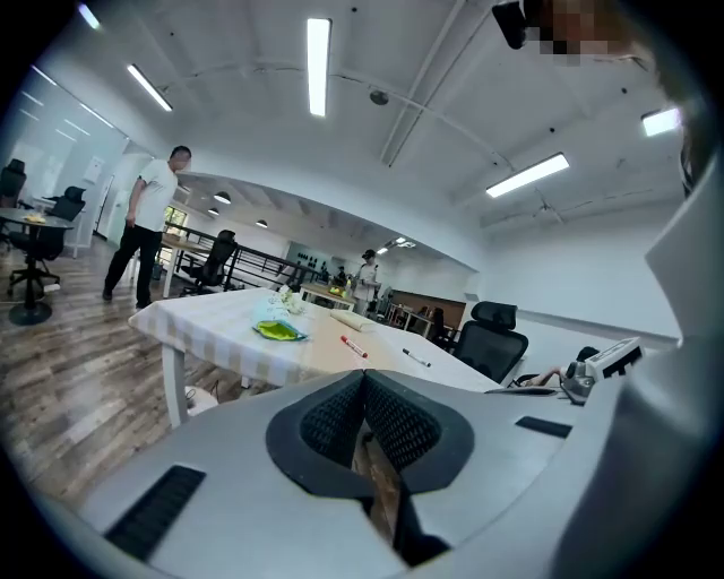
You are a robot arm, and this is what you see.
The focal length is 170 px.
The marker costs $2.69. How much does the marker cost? The marker costs $2.69.
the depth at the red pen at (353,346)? Approximately 1.9 feet
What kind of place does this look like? An open-plan office
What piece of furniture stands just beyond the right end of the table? A black office chair
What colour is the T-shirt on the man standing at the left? White
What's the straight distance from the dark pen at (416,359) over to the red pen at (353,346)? Approximately 0.9 feet
